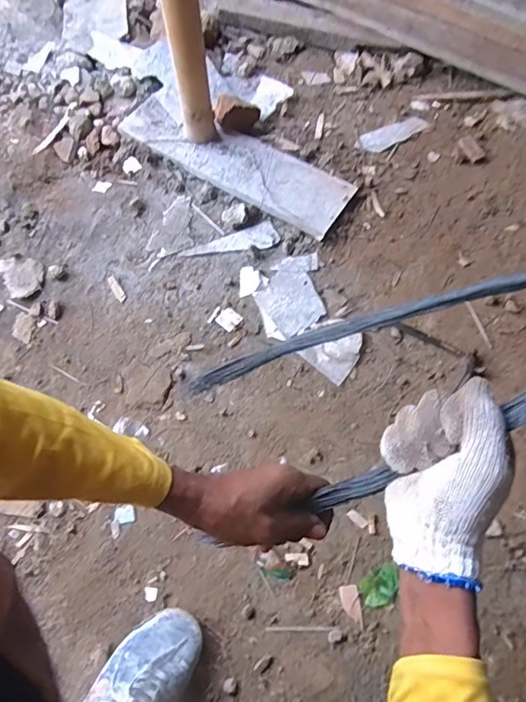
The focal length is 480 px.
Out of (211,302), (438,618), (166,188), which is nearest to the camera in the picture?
(438,618)

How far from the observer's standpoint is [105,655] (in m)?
0.658

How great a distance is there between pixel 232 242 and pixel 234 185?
0.146 metres

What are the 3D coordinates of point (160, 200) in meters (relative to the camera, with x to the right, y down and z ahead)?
(-0.227, -0.334, 1.055)

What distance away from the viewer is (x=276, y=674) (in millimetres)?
668

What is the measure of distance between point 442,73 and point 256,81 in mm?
492

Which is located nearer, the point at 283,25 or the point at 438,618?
the point at 438,618

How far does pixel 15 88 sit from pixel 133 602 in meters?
1.199

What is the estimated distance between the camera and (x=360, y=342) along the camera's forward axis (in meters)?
0.891

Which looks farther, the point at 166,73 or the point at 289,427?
the point at 166,73

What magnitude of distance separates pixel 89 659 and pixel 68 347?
513 mm

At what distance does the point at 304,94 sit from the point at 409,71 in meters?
0.288

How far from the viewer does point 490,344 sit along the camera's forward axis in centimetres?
91.1

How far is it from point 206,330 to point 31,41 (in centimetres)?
97.7

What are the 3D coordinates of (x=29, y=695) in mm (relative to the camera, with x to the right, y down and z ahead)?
(-141, 208, 287)

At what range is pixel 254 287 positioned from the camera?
0.957 meters

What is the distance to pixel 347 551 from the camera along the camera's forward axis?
73.8cm

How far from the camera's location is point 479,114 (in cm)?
119.1

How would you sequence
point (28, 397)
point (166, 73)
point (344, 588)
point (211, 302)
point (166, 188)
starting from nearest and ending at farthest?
point (28, 397) < point (344, 588) < point (211, 302) < point (166, 188) < point (166, 73)

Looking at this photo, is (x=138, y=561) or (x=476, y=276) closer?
(x=138, y=561)

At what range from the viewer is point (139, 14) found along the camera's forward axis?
1.297 meters

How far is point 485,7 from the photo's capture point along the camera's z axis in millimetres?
1138

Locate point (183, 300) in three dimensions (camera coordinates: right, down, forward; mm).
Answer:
(-157, -100, 942)
